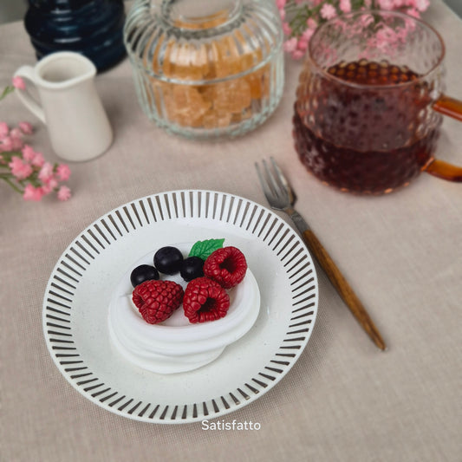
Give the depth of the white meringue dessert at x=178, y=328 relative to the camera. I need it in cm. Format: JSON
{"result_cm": 42.4}
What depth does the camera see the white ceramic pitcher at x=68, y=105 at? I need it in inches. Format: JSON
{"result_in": 21.0}
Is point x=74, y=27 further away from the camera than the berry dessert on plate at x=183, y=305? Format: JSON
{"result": true}
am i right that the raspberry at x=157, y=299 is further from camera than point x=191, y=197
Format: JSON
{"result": false}
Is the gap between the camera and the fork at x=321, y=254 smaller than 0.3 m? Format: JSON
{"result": false}
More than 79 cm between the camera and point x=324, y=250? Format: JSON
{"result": false}
